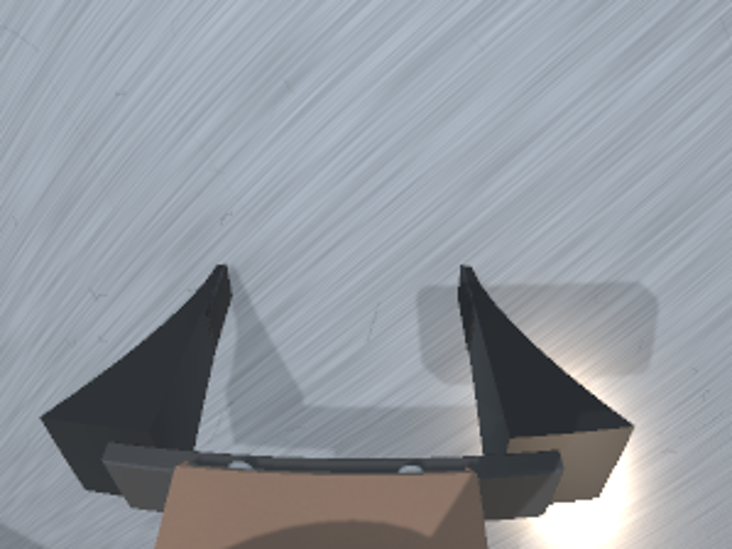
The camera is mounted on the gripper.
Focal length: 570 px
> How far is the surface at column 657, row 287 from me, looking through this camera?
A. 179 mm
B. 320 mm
A.
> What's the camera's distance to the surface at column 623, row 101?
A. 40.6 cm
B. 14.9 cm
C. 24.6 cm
B.
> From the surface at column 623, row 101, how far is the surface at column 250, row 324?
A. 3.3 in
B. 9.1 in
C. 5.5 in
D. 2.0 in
C.
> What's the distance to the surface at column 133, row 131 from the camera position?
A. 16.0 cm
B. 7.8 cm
A.
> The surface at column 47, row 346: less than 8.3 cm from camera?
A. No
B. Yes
A.
